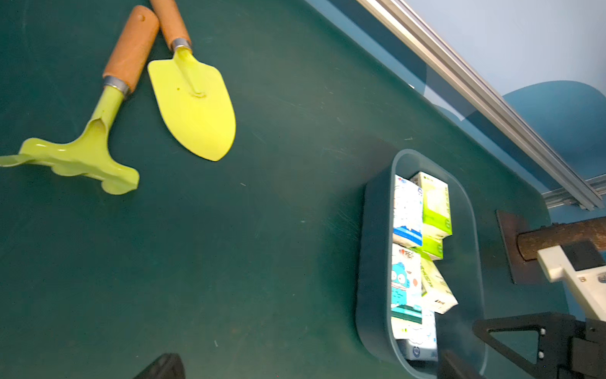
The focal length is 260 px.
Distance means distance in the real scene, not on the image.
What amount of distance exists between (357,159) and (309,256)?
15.3 cm

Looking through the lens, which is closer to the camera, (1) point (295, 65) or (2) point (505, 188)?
(1) point (295, 65)

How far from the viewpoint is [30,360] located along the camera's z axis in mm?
159

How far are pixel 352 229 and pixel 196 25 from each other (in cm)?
28.1

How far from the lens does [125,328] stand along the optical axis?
0.185 m

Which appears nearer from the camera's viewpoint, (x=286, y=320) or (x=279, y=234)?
(x=286, y=320)

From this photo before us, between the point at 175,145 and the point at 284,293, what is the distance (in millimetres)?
167

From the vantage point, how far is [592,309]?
0.743 feet

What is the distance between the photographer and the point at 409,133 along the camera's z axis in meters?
0.444

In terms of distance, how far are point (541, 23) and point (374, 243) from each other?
0.427 m

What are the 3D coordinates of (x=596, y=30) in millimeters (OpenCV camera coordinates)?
(441, -224, 391)

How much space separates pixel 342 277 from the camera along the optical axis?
0.287m

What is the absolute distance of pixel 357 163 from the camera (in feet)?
1.170

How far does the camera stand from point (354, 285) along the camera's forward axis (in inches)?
11.42

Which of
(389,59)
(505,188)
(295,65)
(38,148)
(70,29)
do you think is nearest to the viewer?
(38,148)

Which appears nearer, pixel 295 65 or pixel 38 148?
pixel 38 148

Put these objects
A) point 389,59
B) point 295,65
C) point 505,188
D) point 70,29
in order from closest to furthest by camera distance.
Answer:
point 70,29
point 295,65
point 389,59
point 505,188

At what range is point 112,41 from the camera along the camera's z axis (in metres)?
0.248

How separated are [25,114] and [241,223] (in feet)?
0.576

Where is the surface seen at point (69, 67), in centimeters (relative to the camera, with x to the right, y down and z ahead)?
(-19.2, -9.3, 22.5)

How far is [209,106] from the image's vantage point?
26.4 cm

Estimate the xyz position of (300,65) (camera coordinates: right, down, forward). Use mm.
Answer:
(-3, -155, 361)

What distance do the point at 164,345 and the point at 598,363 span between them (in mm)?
361
